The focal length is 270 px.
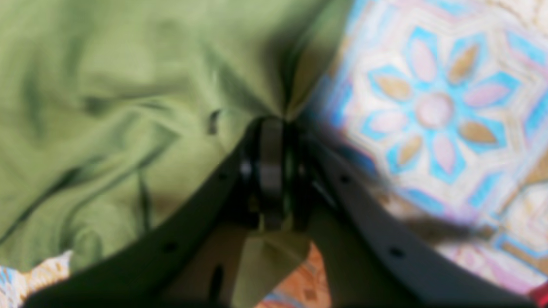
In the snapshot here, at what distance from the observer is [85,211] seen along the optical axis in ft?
0.511

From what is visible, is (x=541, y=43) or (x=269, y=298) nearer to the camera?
(x=541, y=43)

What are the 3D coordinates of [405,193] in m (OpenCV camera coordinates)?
(0.067, 0.020, 0.135)

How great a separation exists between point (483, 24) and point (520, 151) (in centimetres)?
6.0

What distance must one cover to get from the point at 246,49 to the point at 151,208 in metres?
0.096

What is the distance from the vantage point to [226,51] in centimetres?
11.8

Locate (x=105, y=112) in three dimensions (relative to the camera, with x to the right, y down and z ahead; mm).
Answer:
(-86, -21, 138)

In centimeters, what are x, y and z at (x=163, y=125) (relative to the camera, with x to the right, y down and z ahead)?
(-5.5, -1.4, 13.4)

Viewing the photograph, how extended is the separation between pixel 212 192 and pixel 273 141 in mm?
27

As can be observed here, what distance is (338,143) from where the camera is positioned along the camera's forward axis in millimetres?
138

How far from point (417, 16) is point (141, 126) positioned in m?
0.141

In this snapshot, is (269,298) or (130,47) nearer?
(130,47)

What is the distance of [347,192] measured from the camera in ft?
0.248

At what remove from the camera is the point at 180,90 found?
0.128 metres

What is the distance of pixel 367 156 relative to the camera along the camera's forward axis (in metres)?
0.136

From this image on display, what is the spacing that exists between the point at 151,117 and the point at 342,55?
0.098 metres

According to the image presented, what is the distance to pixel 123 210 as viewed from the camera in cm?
15.0

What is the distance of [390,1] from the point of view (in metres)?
0.119

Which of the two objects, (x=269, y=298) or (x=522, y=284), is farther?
(x=269, y=298)

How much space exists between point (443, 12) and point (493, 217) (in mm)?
100

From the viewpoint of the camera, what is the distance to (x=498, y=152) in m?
0.120
